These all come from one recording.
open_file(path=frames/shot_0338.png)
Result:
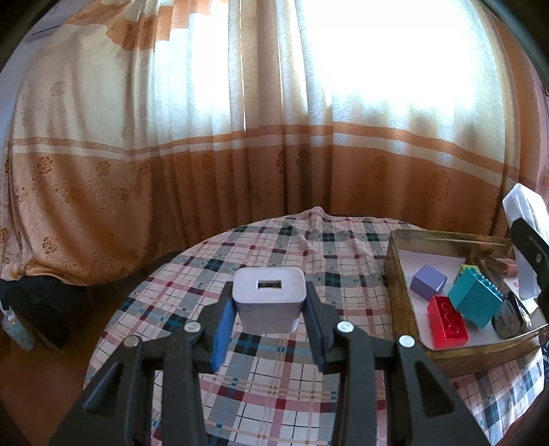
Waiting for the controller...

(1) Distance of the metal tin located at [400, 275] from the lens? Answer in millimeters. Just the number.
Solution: 181
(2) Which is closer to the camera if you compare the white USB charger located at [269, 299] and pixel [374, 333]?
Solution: white USB charger located at [269, 299]
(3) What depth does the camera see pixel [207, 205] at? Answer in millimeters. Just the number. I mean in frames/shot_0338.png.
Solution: 925
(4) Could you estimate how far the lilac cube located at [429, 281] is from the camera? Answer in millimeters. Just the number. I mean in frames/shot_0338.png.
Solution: 190
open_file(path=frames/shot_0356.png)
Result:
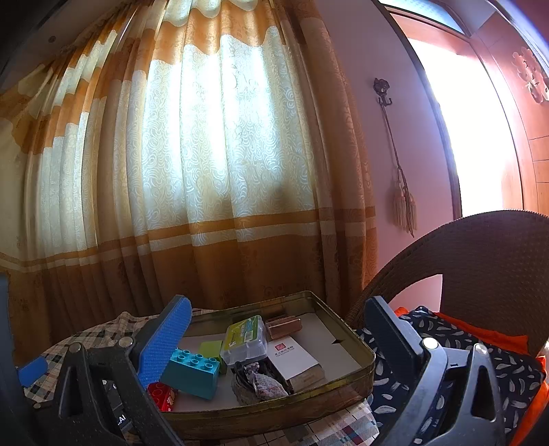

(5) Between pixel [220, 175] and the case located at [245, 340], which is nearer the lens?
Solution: case located at [245, 340]
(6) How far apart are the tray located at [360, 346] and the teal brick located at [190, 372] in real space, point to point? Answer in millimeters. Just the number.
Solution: 181
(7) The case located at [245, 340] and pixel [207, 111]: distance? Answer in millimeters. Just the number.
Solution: 620
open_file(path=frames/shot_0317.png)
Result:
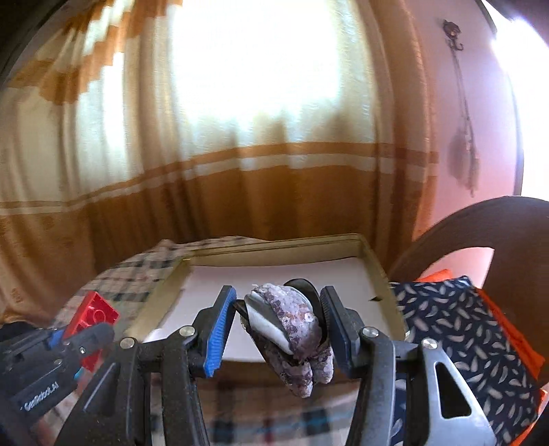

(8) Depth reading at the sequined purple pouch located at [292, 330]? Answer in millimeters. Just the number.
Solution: 90
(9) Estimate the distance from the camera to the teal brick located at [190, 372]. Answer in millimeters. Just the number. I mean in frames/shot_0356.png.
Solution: 174
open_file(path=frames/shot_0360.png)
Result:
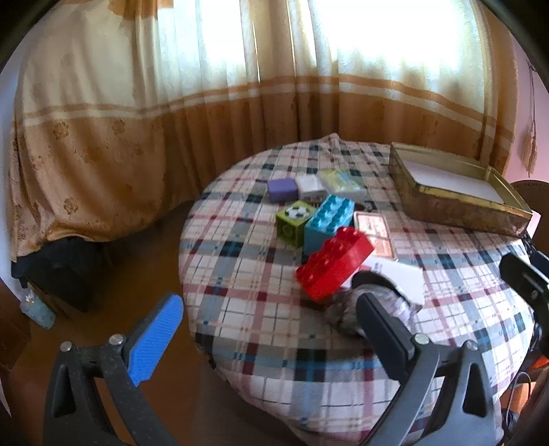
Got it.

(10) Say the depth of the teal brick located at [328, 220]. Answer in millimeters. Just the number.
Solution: 192
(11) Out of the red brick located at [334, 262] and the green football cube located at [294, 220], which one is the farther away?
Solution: green football cube
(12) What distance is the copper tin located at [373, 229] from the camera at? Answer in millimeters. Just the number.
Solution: 206
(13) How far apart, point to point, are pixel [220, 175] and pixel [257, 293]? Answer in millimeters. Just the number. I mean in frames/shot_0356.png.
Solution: 354
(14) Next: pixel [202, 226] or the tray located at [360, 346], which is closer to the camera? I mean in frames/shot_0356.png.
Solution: tray located at [360, 346]
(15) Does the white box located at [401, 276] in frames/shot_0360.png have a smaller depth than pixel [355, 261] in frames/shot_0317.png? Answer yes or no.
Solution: Yes.
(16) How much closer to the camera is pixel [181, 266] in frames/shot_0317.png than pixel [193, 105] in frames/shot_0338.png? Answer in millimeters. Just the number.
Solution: 406
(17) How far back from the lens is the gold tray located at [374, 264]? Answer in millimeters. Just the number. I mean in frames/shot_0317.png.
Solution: 245
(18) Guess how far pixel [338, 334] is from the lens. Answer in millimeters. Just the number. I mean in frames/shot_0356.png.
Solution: 247
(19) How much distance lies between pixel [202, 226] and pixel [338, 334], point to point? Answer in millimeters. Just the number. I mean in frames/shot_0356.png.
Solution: 450
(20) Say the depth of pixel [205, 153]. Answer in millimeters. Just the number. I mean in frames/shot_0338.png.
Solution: 811
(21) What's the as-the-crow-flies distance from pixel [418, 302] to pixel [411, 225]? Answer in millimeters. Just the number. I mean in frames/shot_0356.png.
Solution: 263
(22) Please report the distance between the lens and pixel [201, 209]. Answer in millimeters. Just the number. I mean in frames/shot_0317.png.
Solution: 656
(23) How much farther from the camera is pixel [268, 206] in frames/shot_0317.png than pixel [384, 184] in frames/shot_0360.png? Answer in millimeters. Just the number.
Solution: 272
